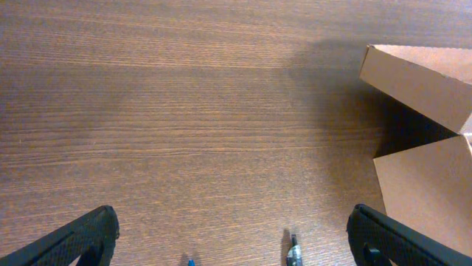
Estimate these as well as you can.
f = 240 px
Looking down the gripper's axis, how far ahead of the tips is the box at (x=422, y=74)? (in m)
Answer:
0.145 metres
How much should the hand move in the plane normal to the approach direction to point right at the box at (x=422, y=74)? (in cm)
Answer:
16.8 centimetres to the right, 2.6 centimetres up
